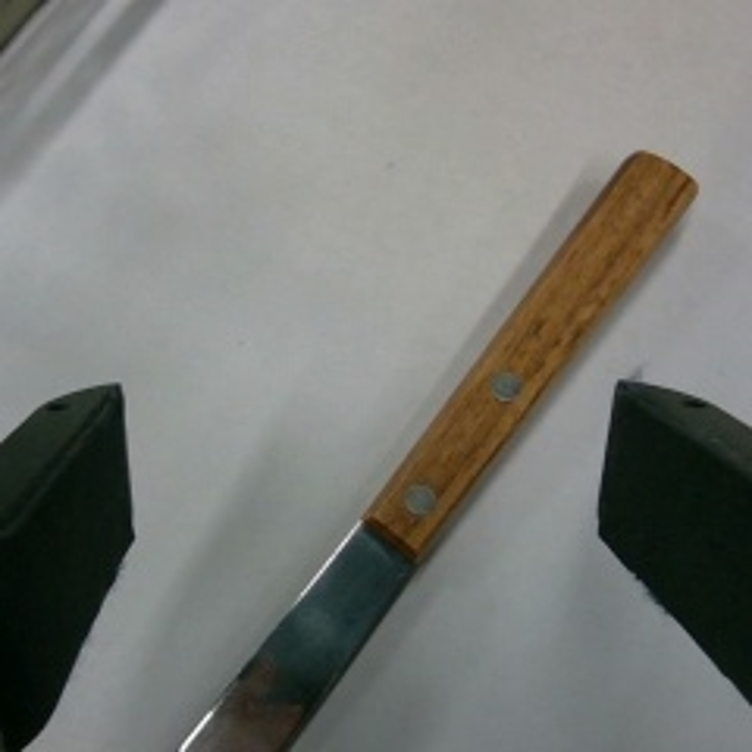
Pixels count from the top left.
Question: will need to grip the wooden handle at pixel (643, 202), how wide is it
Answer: 1.4 centimetres.

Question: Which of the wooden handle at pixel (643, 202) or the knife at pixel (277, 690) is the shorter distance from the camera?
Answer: The knife.

